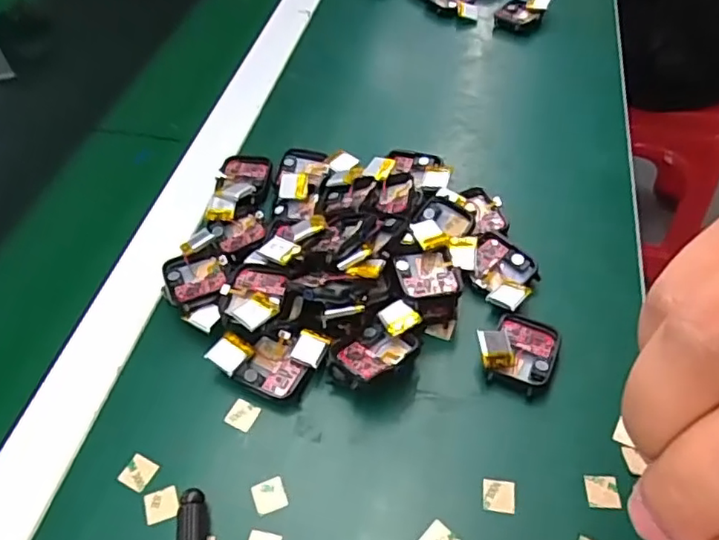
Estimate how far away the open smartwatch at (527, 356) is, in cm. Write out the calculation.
Edges: (550, 326), (526, 397)
Physical size ≈ 4.3 cm
Size in pixels = √((550 - 526)² + (397 - 326)²) = 75 px
Focal length ≈ 600 px
Depth = focal length × physical size / size in pixels = 600 × 4.3 / 75 = 34.4 cm
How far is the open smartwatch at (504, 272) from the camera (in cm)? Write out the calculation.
Edges: (477, 237), (540, 278)
Physical size ≈ 4.7 cm
Size in pixels = √((540 - 477)² + (278 - 237)²) = 75 px
Depth = focal length × physical size / size in pixels = 600 × 4.7 / 75 = 37.6 cm
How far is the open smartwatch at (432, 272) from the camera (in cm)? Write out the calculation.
Edges: (396, 275), (460, 275)
Physical size ≈ 3.8 cm
Size in pixels = 460 - 396 = 64 px
Depth = focal length × physical size / size in pixels = 600 × 3.8 / 64 = 35.6 cm
